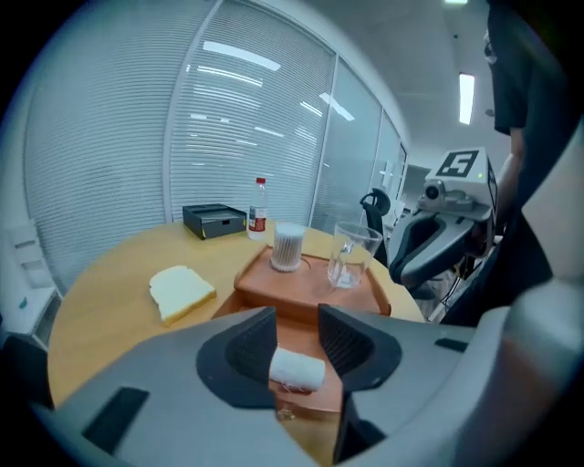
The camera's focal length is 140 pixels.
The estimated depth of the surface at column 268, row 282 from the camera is 21.2 centimetres.
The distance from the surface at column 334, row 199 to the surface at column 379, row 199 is 59.6 centimetres.
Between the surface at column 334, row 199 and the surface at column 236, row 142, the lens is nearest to the surface at column 236, row 142.
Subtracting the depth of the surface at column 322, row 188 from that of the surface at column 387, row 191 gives 105.5 centimetres.
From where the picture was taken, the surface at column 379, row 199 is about 84.8 centimetres away.
